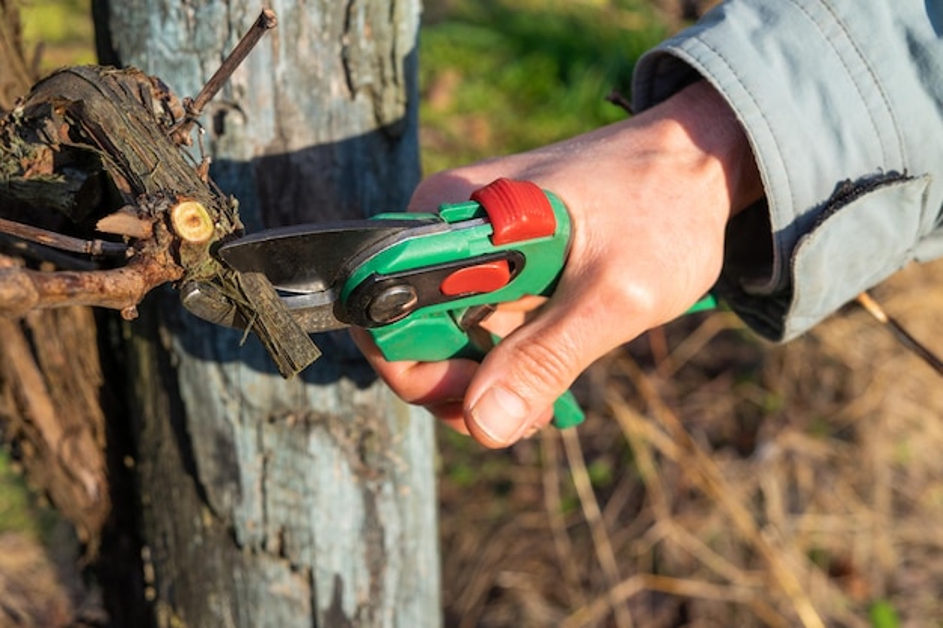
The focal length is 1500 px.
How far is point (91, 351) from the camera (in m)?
0.70
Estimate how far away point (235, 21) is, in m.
0.59
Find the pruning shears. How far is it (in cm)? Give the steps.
Pixel: (419, 273)
Edge pixels: (184, 297), (564, 264)
Size in the image = √((564 − 184)² + (297 − 264)²) = 381 px
Physical size ≈ 13.8 cm
Distance = focal length × physical size ÷ size in the image = 1500 × 13.8 ÷ 381 = 54.3 cm
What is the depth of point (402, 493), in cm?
68.1
